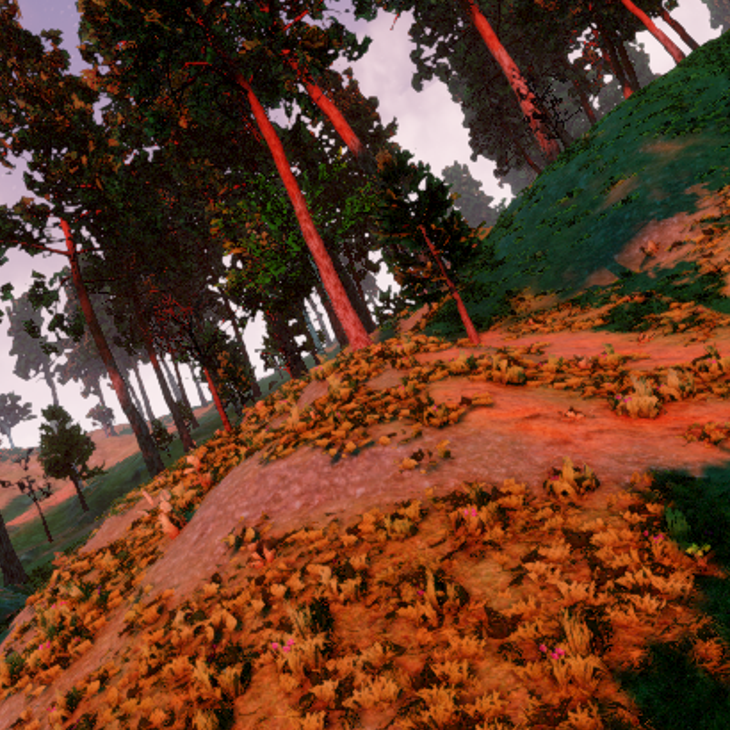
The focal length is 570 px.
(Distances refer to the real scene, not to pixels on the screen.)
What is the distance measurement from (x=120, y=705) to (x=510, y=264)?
19.2 meters

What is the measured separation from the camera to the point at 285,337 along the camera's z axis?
42874mm

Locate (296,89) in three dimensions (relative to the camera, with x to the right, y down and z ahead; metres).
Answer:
(-2.32, -9.15, 18.01)

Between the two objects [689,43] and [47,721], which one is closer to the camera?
[47,721]

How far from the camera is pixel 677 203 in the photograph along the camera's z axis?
18173 mm

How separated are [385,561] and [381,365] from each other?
7037 millimetres

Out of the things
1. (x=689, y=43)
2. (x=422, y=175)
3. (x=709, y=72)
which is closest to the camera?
(x=422, y=175)

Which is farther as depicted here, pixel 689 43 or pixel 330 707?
pixel 689 43

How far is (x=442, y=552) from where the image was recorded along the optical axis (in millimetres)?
6221

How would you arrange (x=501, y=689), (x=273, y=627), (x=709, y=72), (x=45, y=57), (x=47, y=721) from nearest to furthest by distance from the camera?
(x=501, y=689), (x=273, y=627), (x=47, y=721), (x=709, y=72), (x=45, y=57)

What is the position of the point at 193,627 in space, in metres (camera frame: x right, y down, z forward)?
(-1.96, 2.91, 6.46)

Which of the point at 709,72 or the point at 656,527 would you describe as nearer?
the point at 656,527

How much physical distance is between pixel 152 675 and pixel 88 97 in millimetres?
35404

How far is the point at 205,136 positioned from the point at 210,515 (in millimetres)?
37792

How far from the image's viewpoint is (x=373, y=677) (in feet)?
16.7

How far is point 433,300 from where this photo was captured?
54.4 ft

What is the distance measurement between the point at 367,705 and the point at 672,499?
3637mm

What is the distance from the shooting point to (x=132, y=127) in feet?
135

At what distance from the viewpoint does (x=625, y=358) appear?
39.2 feet

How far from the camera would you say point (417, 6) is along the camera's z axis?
47.3 metres

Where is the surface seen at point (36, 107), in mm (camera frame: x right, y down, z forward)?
(-18870, -14770, 29504)

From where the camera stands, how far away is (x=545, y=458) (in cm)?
741

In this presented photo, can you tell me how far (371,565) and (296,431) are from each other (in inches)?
151
